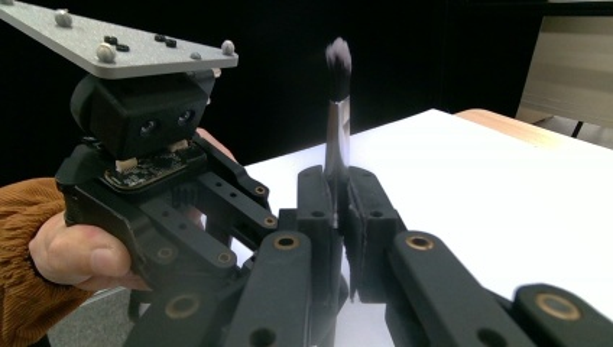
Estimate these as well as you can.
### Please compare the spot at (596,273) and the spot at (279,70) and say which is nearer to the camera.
spot at (596,273)

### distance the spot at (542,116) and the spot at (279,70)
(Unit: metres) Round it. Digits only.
1.61

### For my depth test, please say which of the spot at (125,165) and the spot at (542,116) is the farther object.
spot at (542,116)

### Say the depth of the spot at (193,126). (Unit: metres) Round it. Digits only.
0.15

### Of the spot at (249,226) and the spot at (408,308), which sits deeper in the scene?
spot at (249,226)

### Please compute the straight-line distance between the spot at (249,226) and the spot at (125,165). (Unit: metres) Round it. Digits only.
0.06

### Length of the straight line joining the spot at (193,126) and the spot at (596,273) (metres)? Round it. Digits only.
0.31

